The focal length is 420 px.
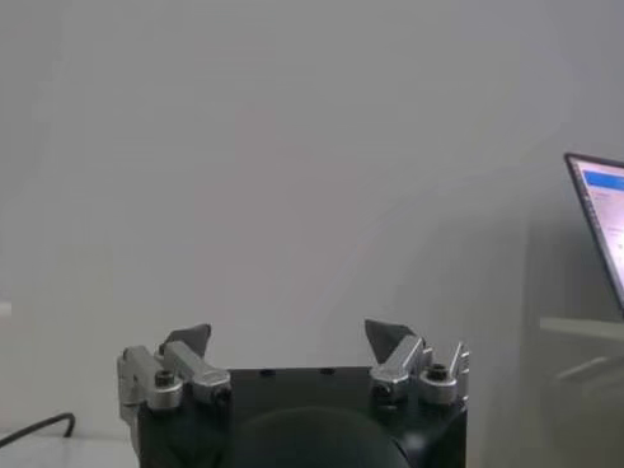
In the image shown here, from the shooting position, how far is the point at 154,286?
1.839ft

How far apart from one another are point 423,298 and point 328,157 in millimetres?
253

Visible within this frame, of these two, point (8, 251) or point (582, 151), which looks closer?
point (8, 251)

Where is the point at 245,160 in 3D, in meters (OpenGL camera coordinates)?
(-0.096, 0.105, -0.602)

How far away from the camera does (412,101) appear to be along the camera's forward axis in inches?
26.15

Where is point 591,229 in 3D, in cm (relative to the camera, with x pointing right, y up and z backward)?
(36.9, 0.6, -58.5)

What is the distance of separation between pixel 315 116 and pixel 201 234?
0.242 metres

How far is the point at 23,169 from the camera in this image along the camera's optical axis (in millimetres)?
537

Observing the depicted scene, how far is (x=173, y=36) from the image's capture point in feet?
1.939

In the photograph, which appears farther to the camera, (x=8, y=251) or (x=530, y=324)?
(x=530, y=324)

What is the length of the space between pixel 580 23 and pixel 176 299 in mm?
790

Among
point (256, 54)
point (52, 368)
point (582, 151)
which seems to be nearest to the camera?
point (52, 368)

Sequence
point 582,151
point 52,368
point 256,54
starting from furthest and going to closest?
point 582,151
point 256,54
point 52,368

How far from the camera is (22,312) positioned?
52.3cm

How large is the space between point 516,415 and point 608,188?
35.5 cm

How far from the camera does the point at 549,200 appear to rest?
70.1cm

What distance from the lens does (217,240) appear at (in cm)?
58.4

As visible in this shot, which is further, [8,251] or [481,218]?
[481,218]

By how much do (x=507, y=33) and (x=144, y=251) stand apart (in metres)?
0.664

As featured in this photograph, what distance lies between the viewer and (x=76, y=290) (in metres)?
0.539

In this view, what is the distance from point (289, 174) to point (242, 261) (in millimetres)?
142

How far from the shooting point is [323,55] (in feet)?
2.083

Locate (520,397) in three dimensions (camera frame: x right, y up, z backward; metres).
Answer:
(0.313, -0.247, -0.655)
